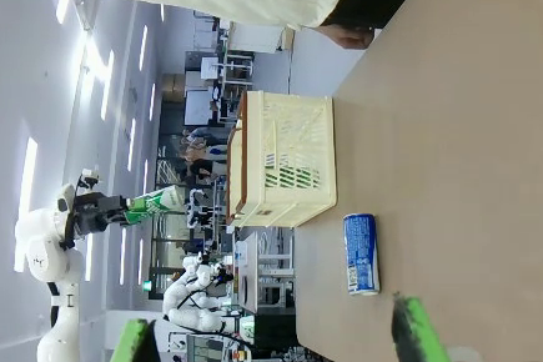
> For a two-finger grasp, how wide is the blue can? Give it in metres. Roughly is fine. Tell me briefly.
Something like 0.05 metres.
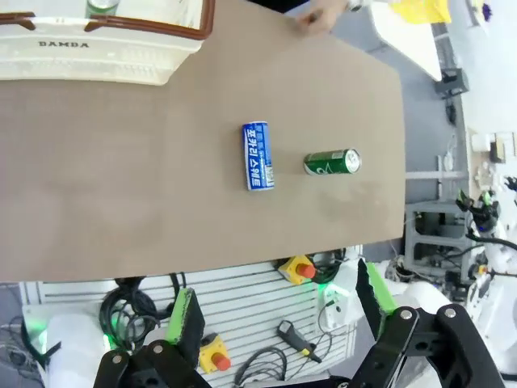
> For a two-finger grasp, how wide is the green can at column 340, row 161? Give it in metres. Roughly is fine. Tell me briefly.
Something like 0.05 metres.
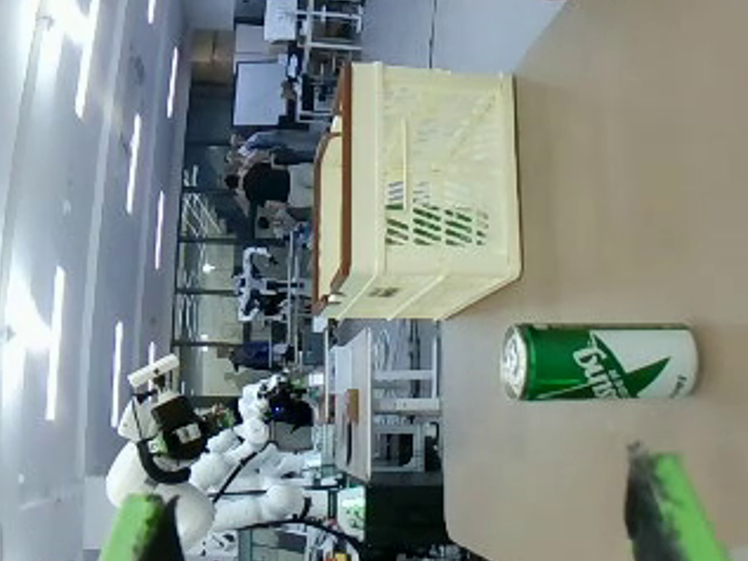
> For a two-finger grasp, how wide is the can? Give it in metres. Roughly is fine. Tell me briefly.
Something like 0.05 metres.
